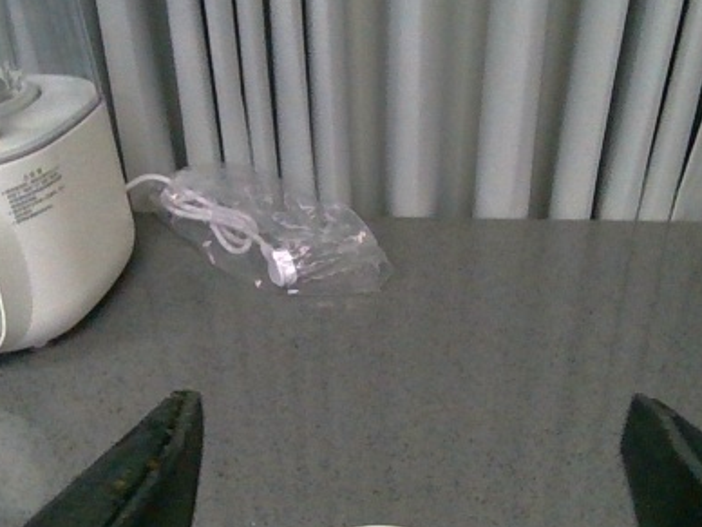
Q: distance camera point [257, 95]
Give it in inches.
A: Roughly 26.6 in
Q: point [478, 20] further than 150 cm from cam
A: No
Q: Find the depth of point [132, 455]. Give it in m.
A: Roughly 0.083 m
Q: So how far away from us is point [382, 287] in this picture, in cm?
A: Roughly 63.0 cm
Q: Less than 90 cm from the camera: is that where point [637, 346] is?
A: Yes
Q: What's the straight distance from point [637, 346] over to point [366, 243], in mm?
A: Roughly 235 mm
